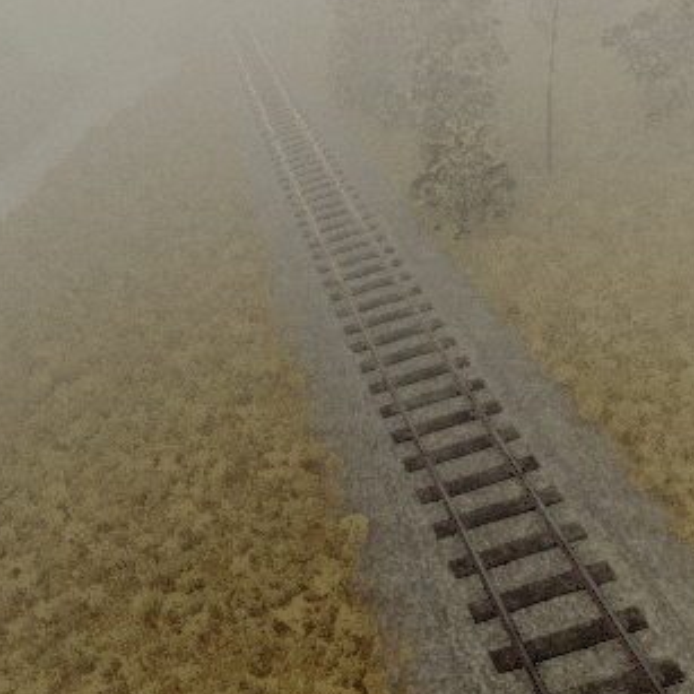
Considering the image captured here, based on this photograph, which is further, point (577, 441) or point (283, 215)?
point (283, 215)

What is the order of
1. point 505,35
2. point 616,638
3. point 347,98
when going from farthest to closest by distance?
1. point 505,35
2. point 347,98
3. point 616,638

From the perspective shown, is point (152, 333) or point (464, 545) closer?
point (464, 545)

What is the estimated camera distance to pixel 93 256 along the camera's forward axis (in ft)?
96.2

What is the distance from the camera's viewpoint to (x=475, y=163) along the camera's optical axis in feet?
76.2

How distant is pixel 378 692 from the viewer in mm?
11378

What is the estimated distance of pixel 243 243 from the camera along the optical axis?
88.5ft

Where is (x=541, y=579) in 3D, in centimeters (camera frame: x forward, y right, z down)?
(1214, 333, 403)

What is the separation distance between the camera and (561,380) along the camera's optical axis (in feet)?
55.8

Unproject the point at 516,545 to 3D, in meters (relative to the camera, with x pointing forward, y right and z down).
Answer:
(12.85, 3.06, 3.63)

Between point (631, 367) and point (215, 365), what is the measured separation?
11.3 metres

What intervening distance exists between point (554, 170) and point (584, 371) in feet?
39.8

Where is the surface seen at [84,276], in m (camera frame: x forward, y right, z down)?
(28.57, -10.30, -2.63)

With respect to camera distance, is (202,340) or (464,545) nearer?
(464,545)

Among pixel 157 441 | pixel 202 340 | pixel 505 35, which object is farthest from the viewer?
pixel 505 35

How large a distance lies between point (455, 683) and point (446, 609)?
1.37 m

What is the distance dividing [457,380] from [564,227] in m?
9.22

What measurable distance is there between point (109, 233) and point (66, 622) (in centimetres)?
2078

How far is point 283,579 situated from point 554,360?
851 cm

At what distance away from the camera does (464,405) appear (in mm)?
16527

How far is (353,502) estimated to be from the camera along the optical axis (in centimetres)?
1488
